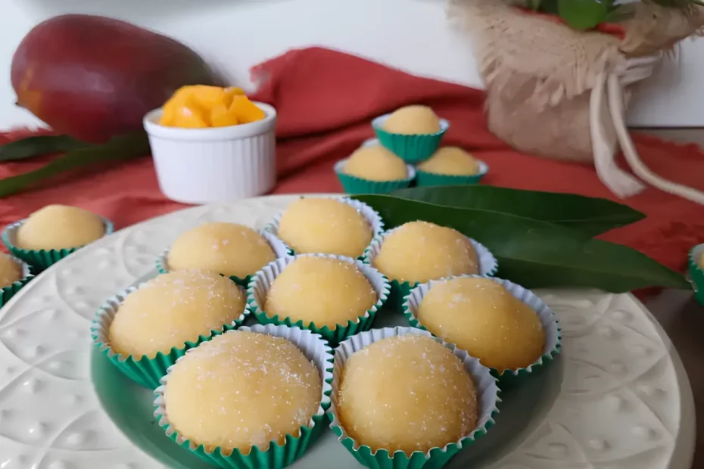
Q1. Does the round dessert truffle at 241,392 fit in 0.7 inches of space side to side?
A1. no

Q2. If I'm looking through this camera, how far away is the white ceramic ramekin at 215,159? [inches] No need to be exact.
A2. 14 inches

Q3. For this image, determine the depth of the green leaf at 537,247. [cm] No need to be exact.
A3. 28 centimeters

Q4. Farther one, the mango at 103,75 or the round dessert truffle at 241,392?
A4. the mango

